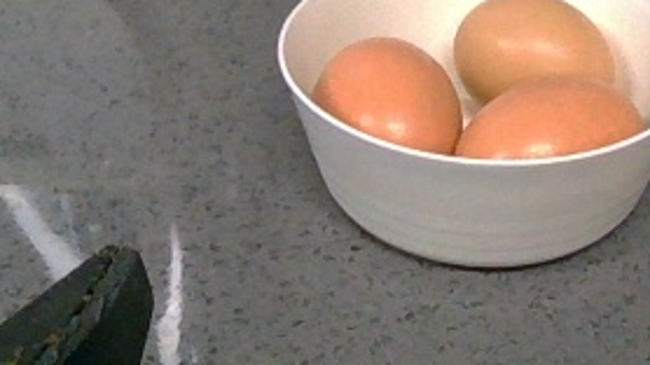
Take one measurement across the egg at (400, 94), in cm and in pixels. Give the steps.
Actual size ≈ 4.3 cm
Edge pixels: (331, 59), (462, 125)
Size in the image = √((462 - 331)² + (125 - 59)²) = 147 px
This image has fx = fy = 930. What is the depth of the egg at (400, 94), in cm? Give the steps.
Distance = focal length · actual size / size in the image = 930 · 4.3 / 147 = 27.2 cm
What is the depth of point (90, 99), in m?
0.32
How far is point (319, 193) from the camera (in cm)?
28.0
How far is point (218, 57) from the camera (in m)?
0.35
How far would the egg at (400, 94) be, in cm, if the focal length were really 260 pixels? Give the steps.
Distance = focal length · actual size / size in the image = 260 · 4.3 / 147 = 7.6 cm
